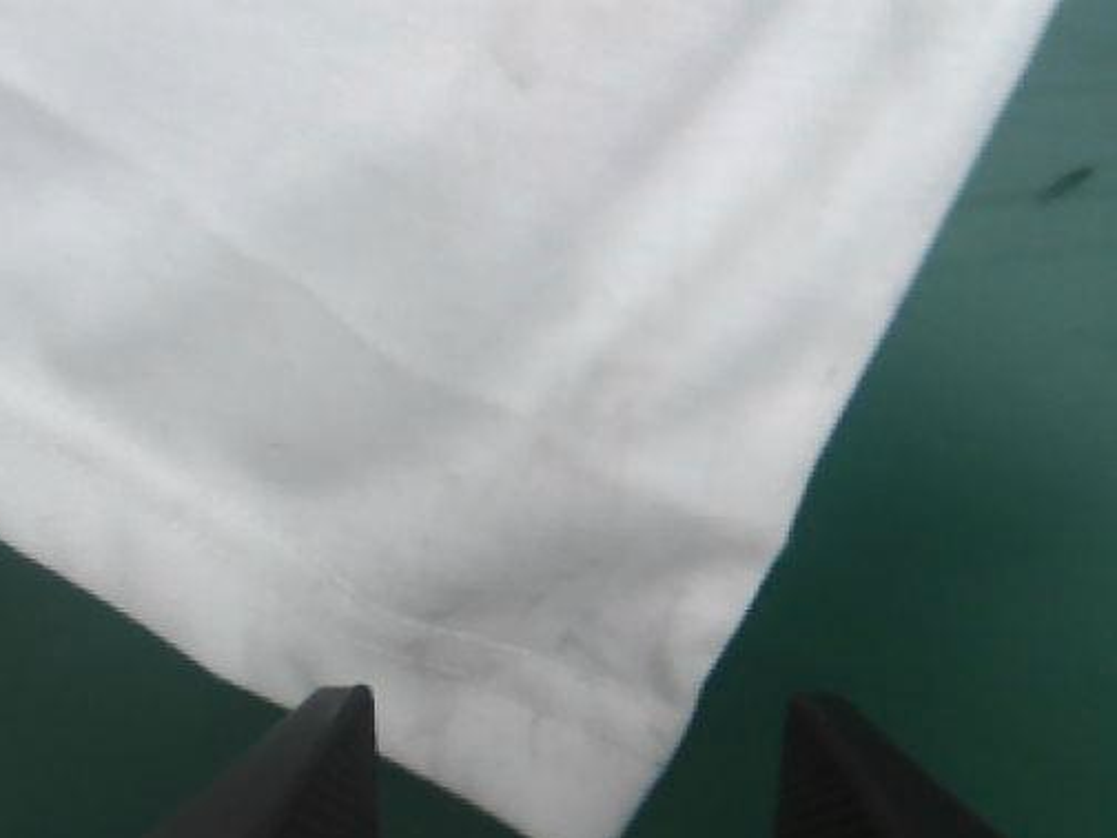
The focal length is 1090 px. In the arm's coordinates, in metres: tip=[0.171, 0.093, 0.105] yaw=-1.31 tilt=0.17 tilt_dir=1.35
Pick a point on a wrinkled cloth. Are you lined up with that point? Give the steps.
Wrinkled cloth: at (413, 344)
Where the gripper would land: (608, 654)
Offset right in the picture: about -0.027 m
Offset up in the picture: about 0.042 m
Picture right, in the arm's axes = (cos(yaw), sin(yaw)) = (cos(-1.31), sin(-1.31)) = (0.258, -0.966)
Picture up, in the arm's axes = (-sin(yaw), cos(yaw)) = (0.966, 0.258)
Move = offset right * picture right + offset up * picture up = -0.027 * (0.258, -0.966) + 0.042 * (0.966, 0.258) = (0.034, 0.037) m
Target = tip + move = (0.171, 0.093) + (0.034, 0.037) = (0.205, 0.130) m
Distance to move = sqrt(0.034^2 + 0.037^2) = 0.050 m
Lined up (within 0.02 m)? 0.050 >= 0.02, so no
